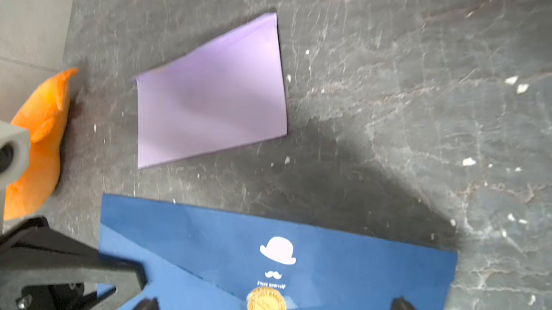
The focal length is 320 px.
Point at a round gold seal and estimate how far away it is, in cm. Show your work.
Location: (267, 308)
Endpoints: (247, 306), (286, 306)
Size in pixels = 286 - 247 = 39 px
Actual size ≈ 2.4 cm
Depth = focal length × actual size / size in pixels = 320 × 2.4 / 39 = 19.7 cm
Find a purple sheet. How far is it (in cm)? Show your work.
Location: (213, 98)
Endpoints: (197, 48), (220, 150)
Size in pixels = √((220 - 197)² + (150 - 48)²) = 105 px
Actual size ≈ 11.2 cm
Depth = focal length × actual size / size in pixels = 320 × 11.2 / 105 = 34.1 cm
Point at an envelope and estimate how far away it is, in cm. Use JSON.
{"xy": [210, 254], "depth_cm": 19.4}
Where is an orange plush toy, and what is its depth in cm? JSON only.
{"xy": [41, 115], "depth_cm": 46.1}
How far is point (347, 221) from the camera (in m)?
0.249
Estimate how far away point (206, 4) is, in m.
0.358
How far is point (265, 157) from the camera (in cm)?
29.6
